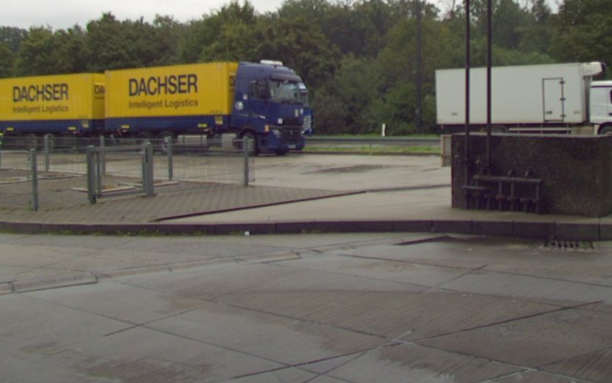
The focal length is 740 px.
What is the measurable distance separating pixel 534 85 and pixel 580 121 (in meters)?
2.71

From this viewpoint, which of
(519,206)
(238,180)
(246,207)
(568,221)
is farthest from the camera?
(238,180)

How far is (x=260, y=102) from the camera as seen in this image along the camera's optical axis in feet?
100

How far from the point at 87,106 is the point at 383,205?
91.5 ft

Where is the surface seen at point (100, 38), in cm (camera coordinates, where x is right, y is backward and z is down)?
(-1689, -5969, -1215)

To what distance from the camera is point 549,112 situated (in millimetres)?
35923

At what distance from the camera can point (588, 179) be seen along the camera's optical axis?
9621 mm

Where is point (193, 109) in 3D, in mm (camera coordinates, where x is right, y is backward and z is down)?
(-5034, -32517, -3533)

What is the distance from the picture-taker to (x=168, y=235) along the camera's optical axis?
31.9 ft

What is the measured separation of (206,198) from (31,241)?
3.70 m

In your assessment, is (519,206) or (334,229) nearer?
(334,229)

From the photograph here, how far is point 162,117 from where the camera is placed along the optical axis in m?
33.5

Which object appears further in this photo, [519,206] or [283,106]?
[283,106]

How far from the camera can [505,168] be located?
10.3 meters

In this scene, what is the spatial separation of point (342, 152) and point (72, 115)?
14192mm

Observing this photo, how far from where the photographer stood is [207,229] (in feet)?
31.6

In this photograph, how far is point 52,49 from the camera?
62274mm

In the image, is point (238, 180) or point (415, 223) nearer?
point (415, 223)

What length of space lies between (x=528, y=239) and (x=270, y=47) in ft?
144

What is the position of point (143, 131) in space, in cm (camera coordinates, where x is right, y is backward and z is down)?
(-763, -3443, -276)

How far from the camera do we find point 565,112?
35521mm

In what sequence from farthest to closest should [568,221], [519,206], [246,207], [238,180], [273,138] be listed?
1. [273,138]
2. [238,180]
3. [246,207]
4. [519,206]
5. [568,221]

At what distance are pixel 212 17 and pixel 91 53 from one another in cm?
1101
